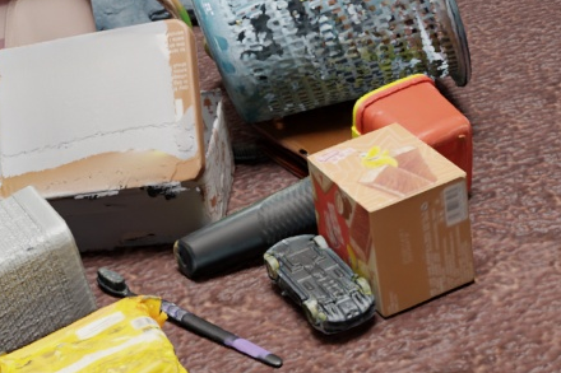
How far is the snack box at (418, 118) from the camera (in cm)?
92.4
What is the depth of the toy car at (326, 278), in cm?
84.0
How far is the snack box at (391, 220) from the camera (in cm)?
84.0
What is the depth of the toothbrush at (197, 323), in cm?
85.5
